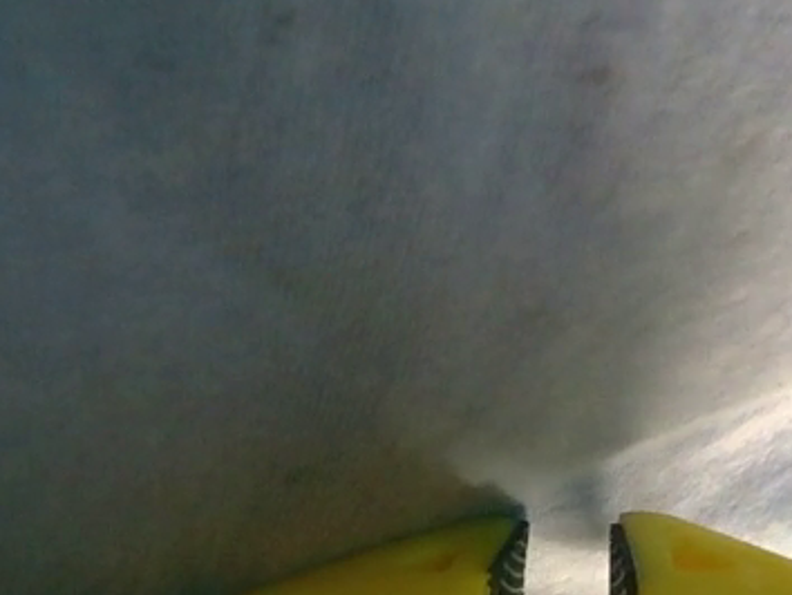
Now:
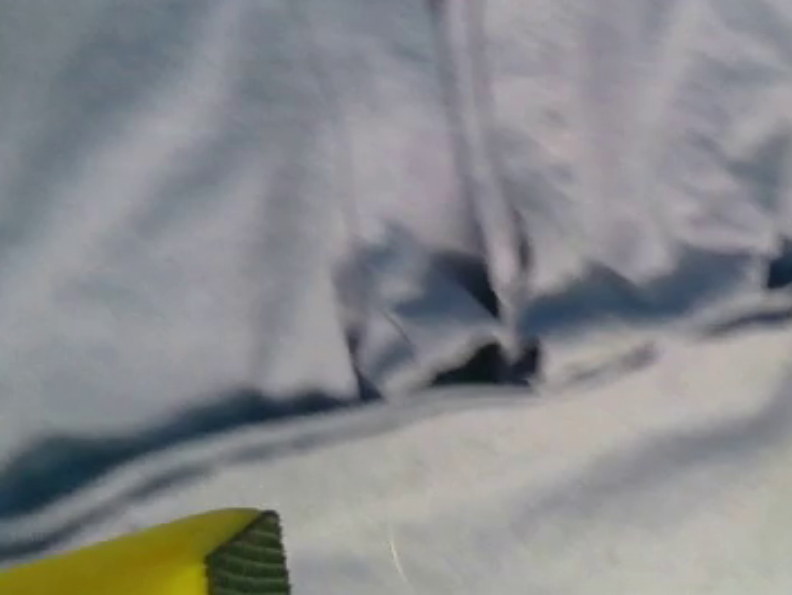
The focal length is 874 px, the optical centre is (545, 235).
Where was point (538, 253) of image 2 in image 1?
out of view
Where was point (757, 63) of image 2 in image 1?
out of view
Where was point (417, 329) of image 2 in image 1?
out of view
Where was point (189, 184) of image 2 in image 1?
out of view
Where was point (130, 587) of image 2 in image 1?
on the gripper
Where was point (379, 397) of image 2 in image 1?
out of view
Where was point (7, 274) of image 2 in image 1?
out of view
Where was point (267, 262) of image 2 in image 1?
out of view
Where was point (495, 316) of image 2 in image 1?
out of view
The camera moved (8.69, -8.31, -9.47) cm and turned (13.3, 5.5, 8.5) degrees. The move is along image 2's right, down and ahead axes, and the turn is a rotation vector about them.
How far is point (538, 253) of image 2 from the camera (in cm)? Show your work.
Same point in image 1: out of view, so can't triangulate
Estimated depth ≈ 20.5 cm
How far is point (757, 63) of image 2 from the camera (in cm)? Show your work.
Same point in image 1: out of view, so can't triangulate
Estimated depth ≈ 23.7 cm
